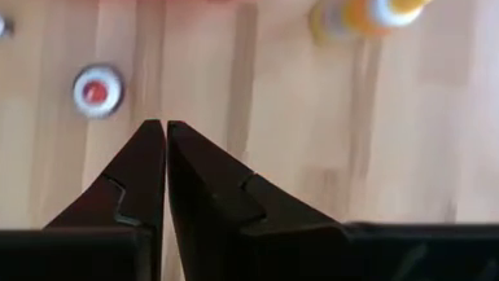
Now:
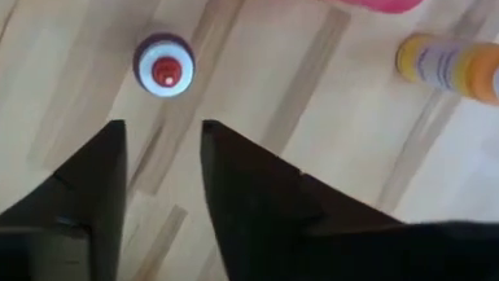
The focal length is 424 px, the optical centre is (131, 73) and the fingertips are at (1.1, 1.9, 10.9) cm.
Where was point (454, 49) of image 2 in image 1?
[342, 1]
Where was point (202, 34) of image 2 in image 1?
[140, 63]
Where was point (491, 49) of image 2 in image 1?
out of view
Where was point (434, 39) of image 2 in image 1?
[329, 0]
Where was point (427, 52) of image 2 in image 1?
[327, 12]
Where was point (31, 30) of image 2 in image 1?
out of view
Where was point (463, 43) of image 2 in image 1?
out of view
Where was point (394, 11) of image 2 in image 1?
out of view
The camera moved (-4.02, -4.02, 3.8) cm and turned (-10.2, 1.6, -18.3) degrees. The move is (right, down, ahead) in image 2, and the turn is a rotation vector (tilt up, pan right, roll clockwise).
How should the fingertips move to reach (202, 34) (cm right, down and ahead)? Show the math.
In image 1: (140, 63)
Lens distortion: small
Corrected for the turn = (140, 63) rotated by (10.2, -1.6, 18.3) degrees = (143, -11)
Shift in x = 143 - 202 = -59 px
Pixels from centre = 143 - 131 = 12 px
Depth = (focal length * move right - pixels from centre * move ahead) / shift = (424 * (-4.02) - 12 * 3.8) / (-59) = (-1704.48 - 45.6) / (-59) = -1750.08 / (-59) = 29.7 cm
Right of the camera = (x - centre x) * depth / focal length = (202 - 131) * 29.7 / 424 = 5.0 cm
Down from the camera = (y - centre y) * depth / focal length = (34 - 73) * 29.7 / 424 = -2.7 cm
From the fingertips = (right, down, depth) - fingertips = (5.0, -2.7, 29.7) - (1.1, 1.9, 10.9) = (3.9, -4.6, 18.8) cm
Between the fingers? no
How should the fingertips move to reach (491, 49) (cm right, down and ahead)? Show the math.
In image 1: out of view, so can't triangulate
Depth ~ 23.4 cm
Right of the camera ~ 20.2 cm
Down from the camera ~ -1.3 cm
From the fingertips = (right, down, depth) - fingertips = (20.2, -1.3, 23.4) - (1.1, 1.9, 10.9) = (19.1, -3.2, 12.5) cm
Between the fingers? no
